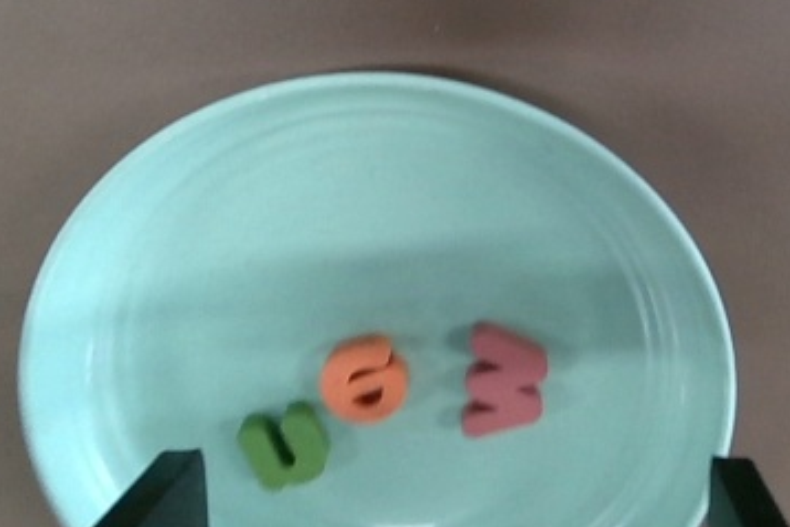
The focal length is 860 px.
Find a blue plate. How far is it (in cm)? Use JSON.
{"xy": [307, 214], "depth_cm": 24.3}
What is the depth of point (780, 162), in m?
0.25
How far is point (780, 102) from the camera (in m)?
0.24
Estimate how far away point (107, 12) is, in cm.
23.1
